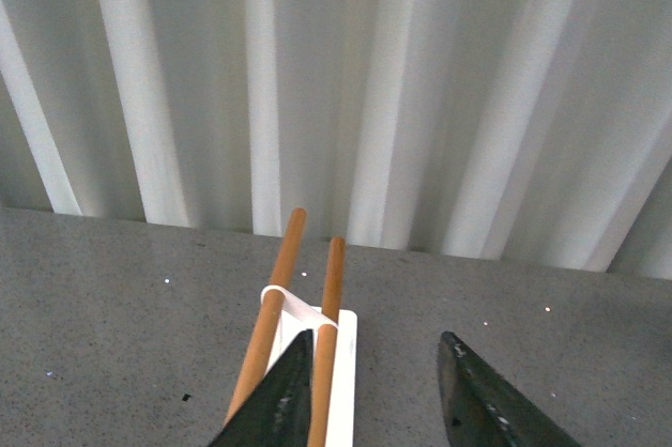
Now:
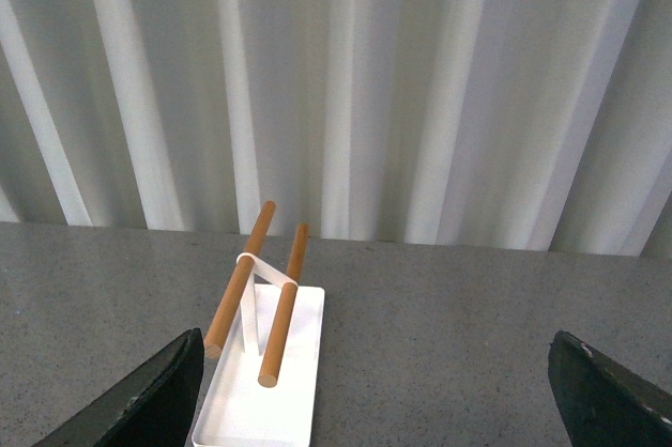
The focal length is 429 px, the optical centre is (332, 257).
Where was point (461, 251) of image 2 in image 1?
[509, 269]
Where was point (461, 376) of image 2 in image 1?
hidden
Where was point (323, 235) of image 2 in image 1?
[350, 241]
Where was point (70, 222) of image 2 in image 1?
[56, 210]
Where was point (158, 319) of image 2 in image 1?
[156, 344]
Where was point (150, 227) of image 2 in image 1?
[149, 221]
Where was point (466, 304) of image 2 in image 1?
[522, 338]
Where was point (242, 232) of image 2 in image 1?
[256, 232]
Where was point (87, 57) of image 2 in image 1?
[79, 14]
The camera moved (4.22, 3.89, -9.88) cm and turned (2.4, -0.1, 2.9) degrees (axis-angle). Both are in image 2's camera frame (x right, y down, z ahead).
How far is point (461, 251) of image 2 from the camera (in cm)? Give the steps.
Same point in image 1: (509, 269)
Lens distortion: small
Corrected for the turn = (509, 269) rotated by (-2.4, 0.1, -2.9) degrees = (511, 278)
Shift in x = 511 - 461 = 50 px
Pixels from centre = 511 - 332 = 179 px
Depth = (focal length × move right - pixels from centre × move ahead) / shift = (429 × 4.22 - 179 × (-9.88)) / 50 = (1810.38 - (-1768.52)) / 50 = 3578.9 / 50 = 71.6 cm
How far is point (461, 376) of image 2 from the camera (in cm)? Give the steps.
Same point in image 1: hidden, so can't triangulate
Depth ≈ 47.0 cm
